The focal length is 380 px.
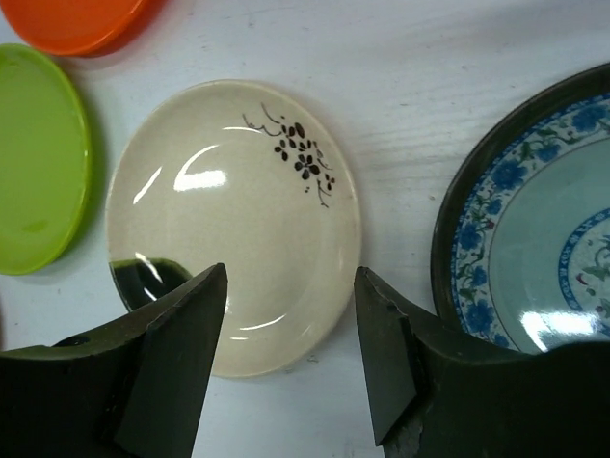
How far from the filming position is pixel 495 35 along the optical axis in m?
0.157

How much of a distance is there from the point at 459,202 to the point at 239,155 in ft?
0.372

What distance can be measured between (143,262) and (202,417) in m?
0.098

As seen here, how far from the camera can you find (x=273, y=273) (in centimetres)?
19.9

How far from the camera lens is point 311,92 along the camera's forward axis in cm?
18.7

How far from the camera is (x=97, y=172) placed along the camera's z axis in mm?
241

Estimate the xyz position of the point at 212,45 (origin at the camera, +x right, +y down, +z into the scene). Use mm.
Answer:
(-51, -100, 207)

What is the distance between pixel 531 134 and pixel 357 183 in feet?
0.243

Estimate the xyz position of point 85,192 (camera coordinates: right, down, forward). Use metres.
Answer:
(-0.133, -0.022, 0.227)

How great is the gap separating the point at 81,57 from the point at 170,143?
0.092 meters

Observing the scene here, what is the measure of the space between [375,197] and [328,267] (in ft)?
0.135

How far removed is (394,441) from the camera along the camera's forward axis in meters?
0.086

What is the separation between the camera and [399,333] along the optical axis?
3.28 inches

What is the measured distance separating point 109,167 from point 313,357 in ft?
0.562

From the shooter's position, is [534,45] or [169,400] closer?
[169,400]

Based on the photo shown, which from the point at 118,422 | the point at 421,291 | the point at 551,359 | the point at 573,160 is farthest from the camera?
the point at 421,291

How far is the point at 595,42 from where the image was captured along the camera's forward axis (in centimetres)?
14.5

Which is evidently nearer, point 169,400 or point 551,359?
point 551,359

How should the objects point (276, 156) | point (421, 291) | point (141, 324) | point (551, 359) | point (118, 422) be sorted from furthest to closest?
point (276, 156) > point (421, 291) > point (141, 324) > point (118, 422) > point (551, 359)

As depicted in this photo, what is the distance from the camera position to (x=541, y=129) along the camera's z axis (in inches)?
5.74

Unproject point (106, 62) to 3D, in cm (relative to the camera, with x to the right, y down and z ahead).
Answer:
(-12.4, -10.4, 23.4)

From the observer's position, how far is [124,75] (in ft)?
0.755
